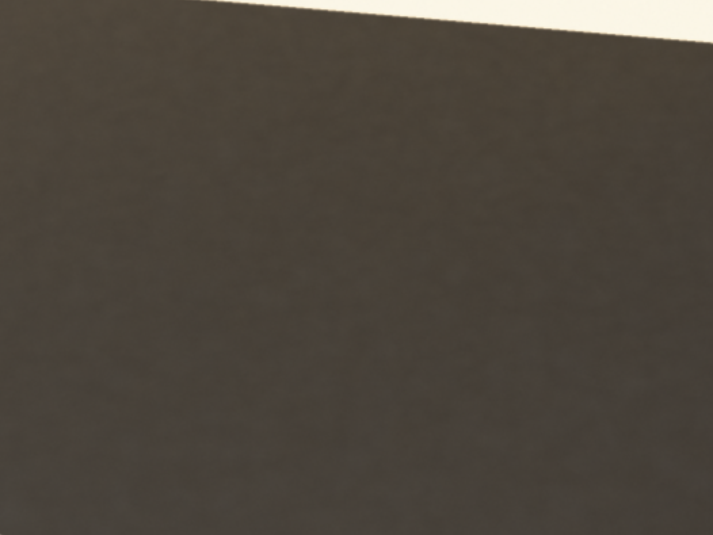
Estimate the camera's range to the point at <449, 526>.
Roughly 2.54 metres from the viewpoint.
How far is the point at <632, 488> from where the picture was taken?
It's about 2.61 metres away.
Kindly provide the distance between the point at <90, 417> and the point at <180, 496>.
Approximately 0.34 metres.
What's the straight distance from the point at <449, 526> over to the point at <632, 488>?
About 0.30 metres.
How much distance separates the camera from the point at <372, 481>?
I'd estimate 2.68 metres.
depth from camera for the point at <180, 496>
Maybe 2.67 metres.
From the camera, how far is the point at <549, 430>?
Close to 2.80 metres.
